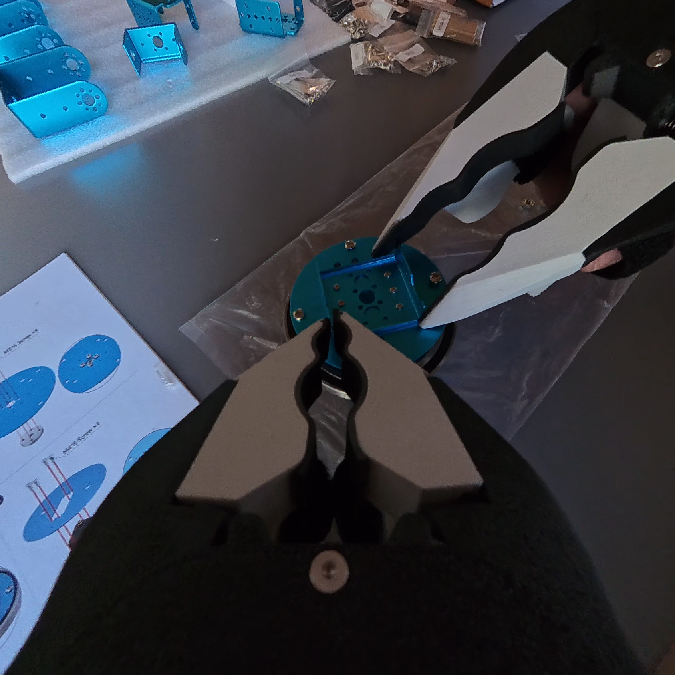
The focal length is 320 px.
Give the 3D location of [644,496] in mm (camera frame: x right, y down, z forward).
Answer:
(146, 76, 151)

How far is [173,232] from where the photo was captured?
0.227 meters

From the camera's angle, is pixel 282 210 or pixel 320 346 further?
pixel 282 210

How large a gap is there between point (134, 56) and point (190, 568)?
15.66 inches

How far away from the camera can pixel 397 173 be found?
24.1 cm

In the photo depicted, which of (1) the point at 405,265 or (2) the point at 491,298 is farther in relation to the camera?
(1) the point at 405,265

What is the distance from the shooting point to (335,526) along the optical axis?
5.90 inches

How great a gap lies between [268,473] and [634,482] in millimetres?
185

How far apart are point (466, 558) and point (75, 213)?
1.010ft

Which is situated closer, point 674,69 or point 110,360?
point 674,69

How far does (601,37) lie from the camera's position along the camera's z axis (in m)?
0.122

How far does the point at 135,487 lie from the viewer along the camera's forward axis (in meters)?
0.064

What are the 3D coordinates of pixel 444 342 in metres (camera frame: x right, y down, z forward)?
(0.057, 0.003, 0.171)

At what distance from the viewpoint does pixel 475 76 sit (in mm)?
283

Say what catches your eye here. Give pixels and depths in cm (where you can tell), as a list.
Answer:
- square blue bracket [368,293]: 16.7 cm
- round blue disc [310,293]: 16.8 cm
- white foam sheet [201,69]: 29.5 cm
- clear plastic bag [492,359]
- open instruction booklet [36,380]: 18.5 cm

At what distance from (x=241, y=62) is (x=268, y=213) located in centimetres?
17.5

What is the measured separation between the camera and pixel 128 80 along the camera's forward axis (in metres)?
0.292

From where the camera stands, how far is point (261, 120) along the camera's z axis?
0.271 metres
